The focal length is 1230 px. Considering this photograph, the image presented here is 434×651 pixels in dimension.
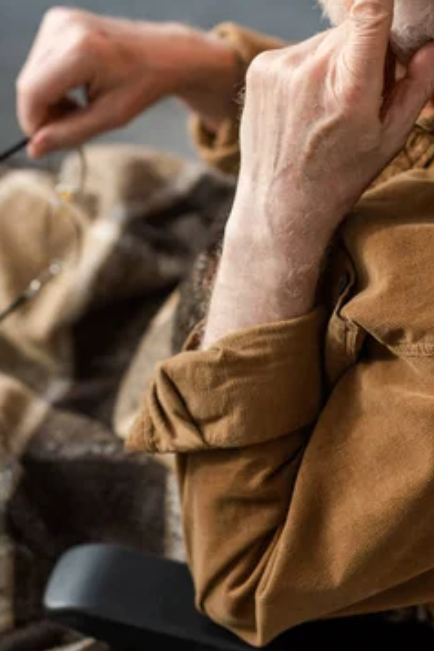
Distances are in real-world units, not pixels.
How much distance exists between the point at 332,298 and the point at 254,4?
5.83 ft

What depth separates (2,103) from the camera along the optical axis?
2.31 metres

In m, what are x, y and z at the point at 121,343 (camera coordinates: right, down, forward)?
(-0.10, 0.02, 1.31)

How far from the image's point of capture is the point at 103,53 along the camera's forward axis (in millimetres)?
1178

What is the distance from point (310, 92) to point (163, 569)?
0.38 metres

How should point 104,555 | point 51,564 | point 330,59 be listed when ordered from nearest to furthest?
point 330,59 → point 104,555 → point 51,564

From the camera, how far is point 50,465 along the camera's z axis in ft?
3.71

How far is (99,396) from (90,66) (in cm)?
33

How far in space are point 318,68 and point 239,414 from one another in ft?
0.75

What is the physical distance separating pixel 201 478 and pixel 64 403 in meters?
0.42

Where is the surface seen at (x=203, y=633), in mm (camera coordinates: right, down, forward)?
(-10, 228, 910)

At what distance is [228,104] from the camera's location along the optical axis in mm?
1271

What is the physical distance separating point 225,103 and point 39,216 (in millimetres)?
228

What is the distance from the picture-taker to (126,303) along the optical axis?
1.31 meters

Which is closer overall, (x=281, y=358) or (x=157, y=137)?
(x=281, y=358)

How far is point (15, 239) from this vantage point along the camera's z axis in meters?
1.30

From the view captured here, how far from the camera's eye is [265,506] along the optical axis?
2.77 feet

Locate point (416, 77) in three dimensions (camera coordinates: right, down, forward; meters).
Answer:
(0.13, -0.16, 0.79)

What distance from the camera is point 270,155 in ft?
2.69

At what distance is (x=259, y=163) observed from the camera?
83 centimetres

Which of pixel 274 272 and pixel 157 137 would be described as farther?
pixel 157 137

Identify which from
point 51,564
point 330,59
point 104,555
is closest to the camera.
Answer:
point 330,59
